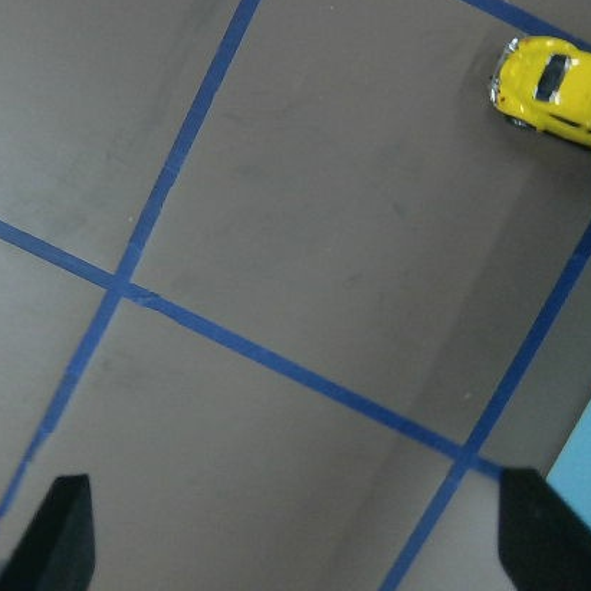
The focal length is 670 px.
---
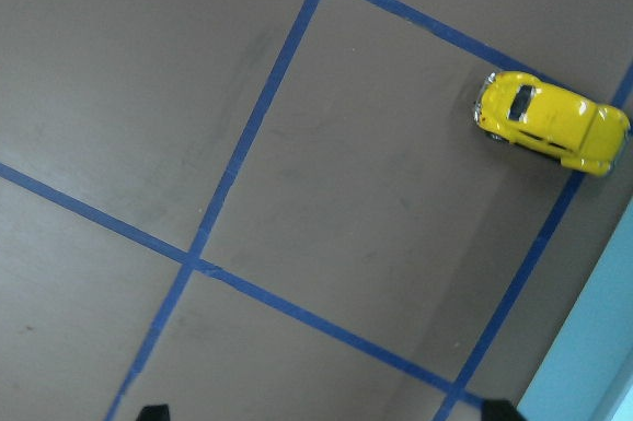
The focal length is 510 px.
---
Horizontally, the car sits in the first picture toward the right.
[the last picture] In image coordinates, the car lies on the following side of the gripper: right.
